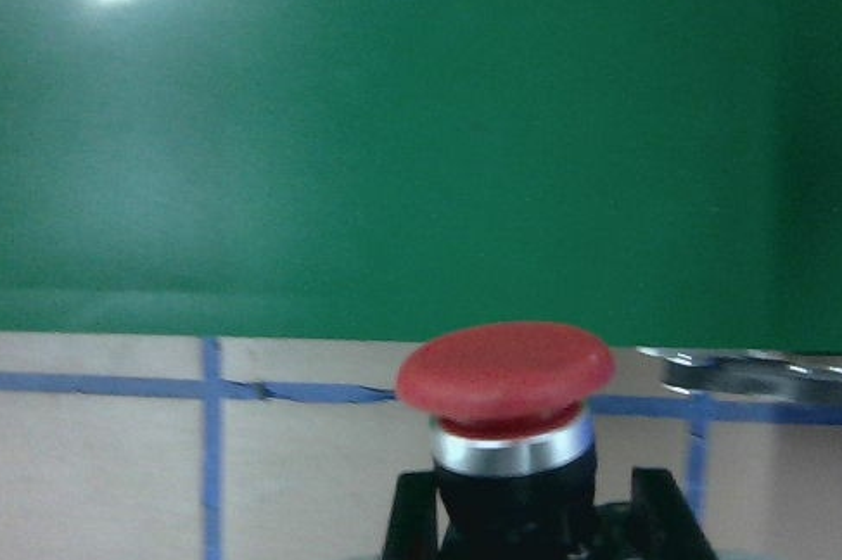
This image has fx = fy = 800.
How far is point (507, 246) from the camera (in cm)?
30.6
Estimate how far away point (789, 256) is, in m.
0.297
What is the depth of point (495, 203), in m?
0.305
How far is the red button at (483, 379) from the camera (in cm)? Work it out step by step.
Physical size ≈ 4.1 cm
Opposite edges: (398, 379), (609, 379)
Size in pixels = 609 - 398 = 211 px
Distance = focal length × physical size / size in pixels = 800 × 4.1 / 211 = 15.5 cm
